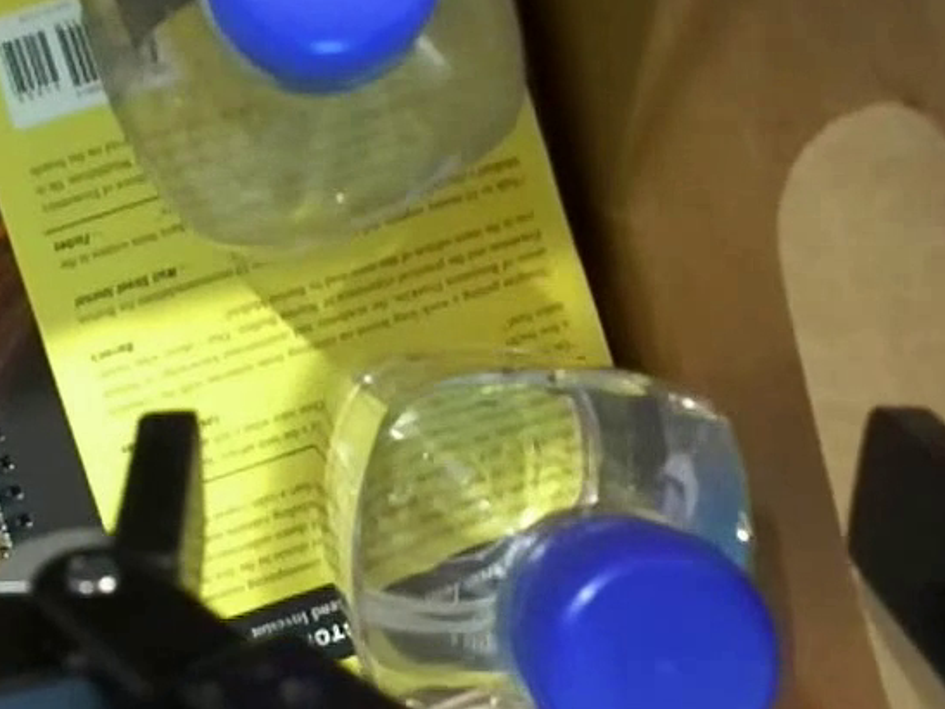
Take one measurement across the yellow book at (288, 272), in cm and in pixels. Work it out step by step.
Actual span: about 13.7 cm
Edge pixels: (47, 352), (555, 185)
Span in the image = sqrt((555 - 47)^2 + (352 - 185)^2) = 535 px
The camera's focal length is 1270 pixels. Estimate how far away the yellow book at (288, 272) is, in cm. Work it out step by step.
Depth = focal length * actual span / span in the image = 1270 * 13.7 / 535 = 32.5 cm
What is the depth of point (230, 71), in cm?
16.6
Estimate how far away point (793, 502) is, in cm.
23.6
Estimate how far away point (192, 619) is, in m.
0.112
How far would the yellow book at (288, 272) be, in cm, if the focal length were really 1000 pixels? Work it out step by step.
Depth = focal length * actual span / span in the image = 1000 * 13.7 / 535 = 25.6 cm
